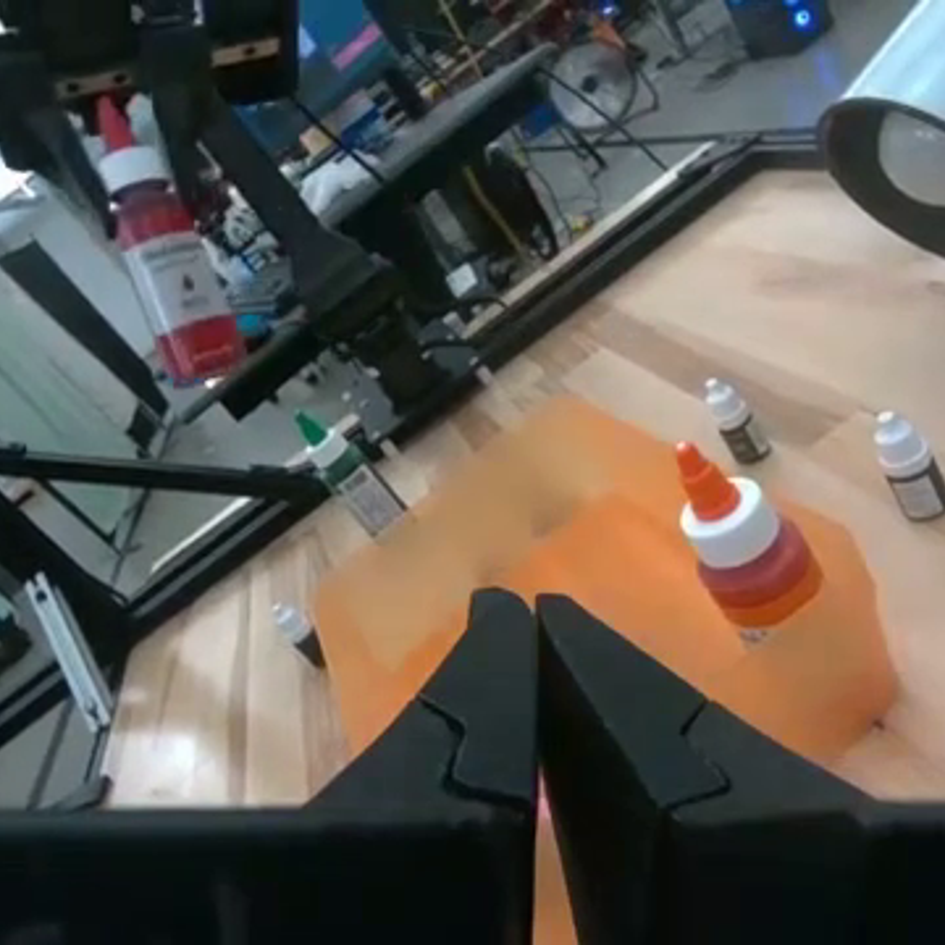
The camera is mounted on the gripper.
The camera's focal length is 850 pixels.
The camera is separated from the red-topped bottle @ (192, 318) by 13.8 inches.
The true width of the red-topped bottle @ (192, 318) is 1.2 inches.
